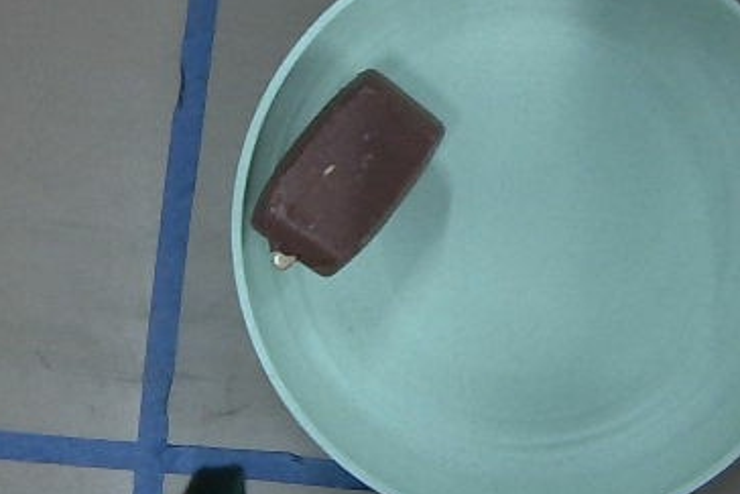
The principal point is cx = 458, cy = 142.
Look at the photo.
Locate the dark reddish-brown bun relative to the gripper fingertips. Express the answer as x, y, z in inches on the camera axes x forward, y left, z up.
(4.8, 1.8, 2.0)
